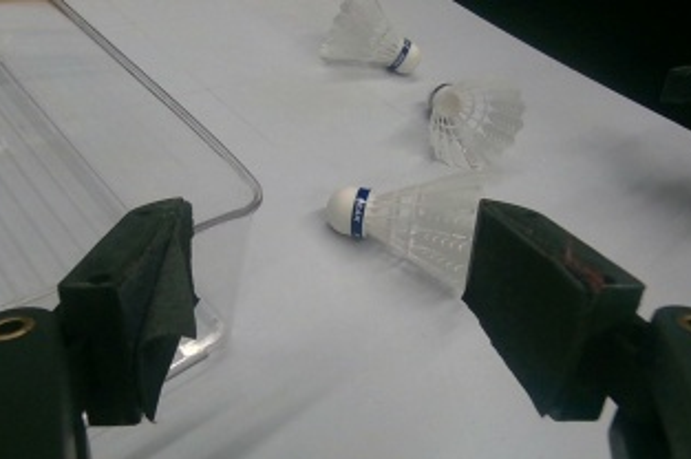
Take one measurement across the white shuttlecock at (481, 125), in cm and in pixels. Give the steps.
Real size ≈ 6.1 cm
Edge pixels: (431, 125), (522, 125)
Size in the image = 522 - 431 = 91 px
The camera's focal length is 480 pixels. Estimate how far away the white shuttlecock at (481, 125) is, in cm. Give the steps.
Distance from the camera = focal length × real size / size in the image = 480 × 6.1 / 91 = 32.2 cm
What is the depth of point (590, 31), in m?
0.561
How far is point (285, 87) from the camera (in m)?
0.361
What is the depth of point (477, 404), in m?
0.208
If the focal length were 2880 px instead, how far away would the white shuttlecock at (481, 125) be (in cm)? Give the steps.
Distance from the camera = focal length × real size / size in the image = 2880 × 6.1 / 91 = 193.1 cm
